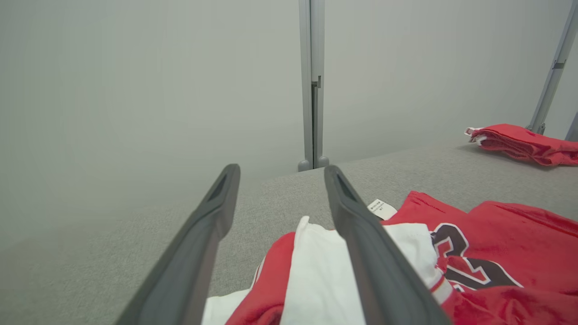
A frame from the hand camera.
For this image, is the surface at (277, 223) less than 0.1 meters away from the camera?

No.

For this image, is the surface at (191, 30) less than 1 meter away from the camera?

Yes.

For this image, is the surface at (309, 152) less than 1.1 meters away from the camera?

Yes.

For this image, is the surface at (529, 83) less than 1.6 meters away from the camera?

Yes.

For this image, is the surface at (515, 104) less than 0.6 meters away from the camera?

No.

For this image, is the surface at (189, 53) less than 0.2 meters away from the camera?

No.

